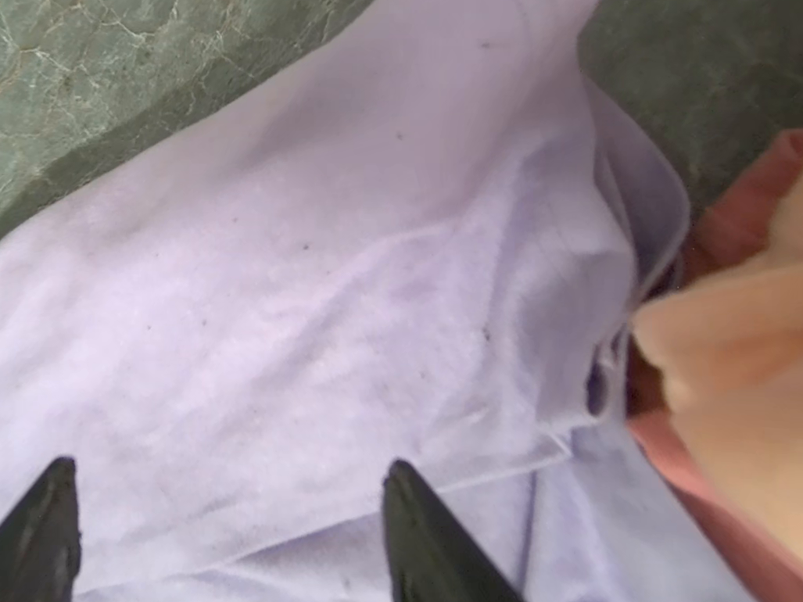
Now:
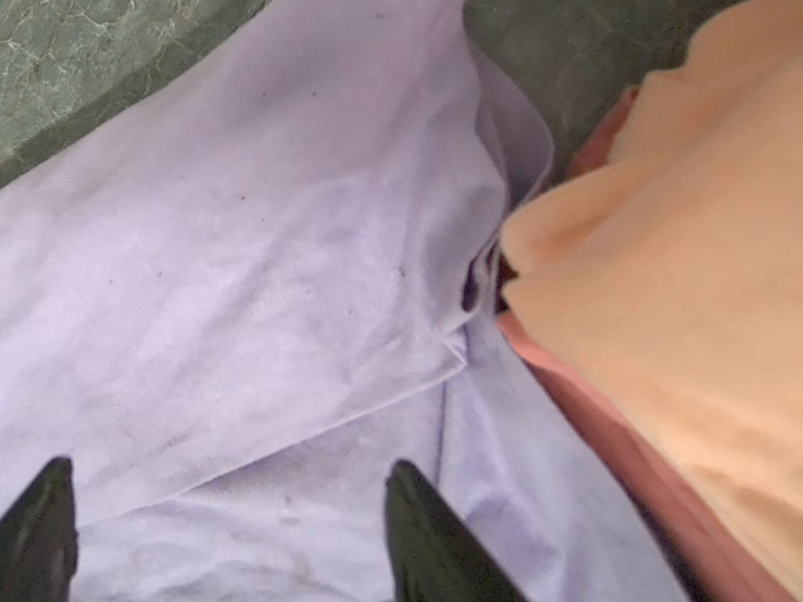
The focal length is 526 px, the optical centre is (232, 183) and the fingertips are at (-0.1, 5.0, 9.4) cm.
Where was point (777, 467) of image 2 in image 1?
out of view
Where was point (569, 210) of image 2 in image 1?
[752, 316]
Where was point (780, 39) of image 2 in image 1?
out of view
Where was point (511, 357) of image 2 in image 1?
[645, 470]
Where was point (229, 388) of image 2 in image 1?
[281, 452]
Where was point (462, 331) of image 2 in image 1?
[576, 428]
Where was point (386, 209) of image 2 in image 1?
[469, 260]
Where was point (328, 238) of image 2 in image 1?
[401, 294]
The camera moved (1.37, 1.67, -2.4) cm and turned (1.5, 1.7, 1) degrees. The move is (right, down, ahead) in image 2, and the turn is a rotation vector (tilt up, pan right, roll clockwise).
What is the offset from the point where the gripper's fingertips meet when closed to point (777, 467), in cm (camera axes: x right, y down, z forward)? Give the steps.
Match in image 1: out of view, so can't triangulate
Depth by eye ≈ 9.8 cm
Right of the camera ≈ 10.2 cm
Down from the camera ≈ 4.9 cm
From the fingertips = (right, down, depth) − fingertips = (10.2, 4.9, 9.8) − (-0.1, 5.0, 9.4) = (10.3, -0.1, 0.4) cm
Between the fingers? no
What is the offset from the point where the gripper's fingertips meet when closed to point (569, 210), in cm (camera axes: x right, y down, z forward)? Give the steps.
Match in image 1: (752, 316)
Lens distortion: small
Corrected for the turn = (752, 316) rotated by (-1.5, -1.7, -1) degrees = (728, 318)
Shift in x = 728 − 569 = 159 px
Pixels from centre = 728 − 232 = 496 px
Depth = (focal length × move right − pixels from centre × move ahead) ÷ shift = (526 × 1.37 − 496 × (-2.4)) ÷ 159 = (720.62 − (-1190.4)) ÷ 159 = 1911.02 ÷ 159 = 12.0 cm
Right of the camera = (x − centre x) × depth ÷ focal length = (569 − 232) × 12.0 ÷ 526 = 7.7 cm
Down from the camera = (y − centre y) × depth ÷ focal length = (210 − 183) × 12.0 ÷ 526 = 0.6 cm
From the fingertips = (right, down, depth) − fingertips = (7.7, 0.6, 12.0) − (-0.1, 5.0, 9.4) = (7.8, -4.4, 2.6) cm
Between the fingers? no
